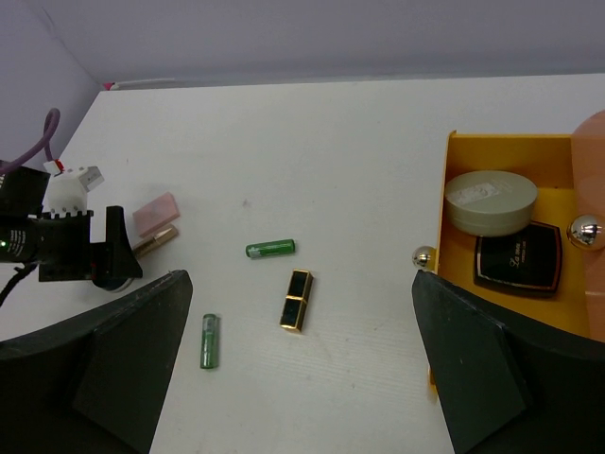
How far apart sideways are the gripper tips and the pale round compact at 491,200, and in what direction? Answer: Probably 164 mm right.
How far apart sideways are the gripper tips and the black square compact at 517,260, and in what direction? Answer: Probably 184 mm right.
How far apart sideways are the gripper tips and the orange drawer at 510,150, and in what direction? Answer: Probably 185 mm right.
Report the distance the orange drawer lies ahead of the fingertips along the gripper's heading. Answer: 183 mm ahead.
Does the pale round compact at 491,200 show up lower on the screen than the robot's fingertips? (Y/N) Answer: N.
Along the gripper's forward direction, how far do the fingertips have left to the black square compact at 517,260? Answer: 103 mm.
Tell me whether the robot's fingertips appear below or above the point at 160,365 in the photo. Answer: The robot's fingertips appear above the point at 160,365 in the photo.
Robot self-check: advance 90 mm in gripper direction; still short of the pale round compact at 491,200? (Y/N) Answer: Y
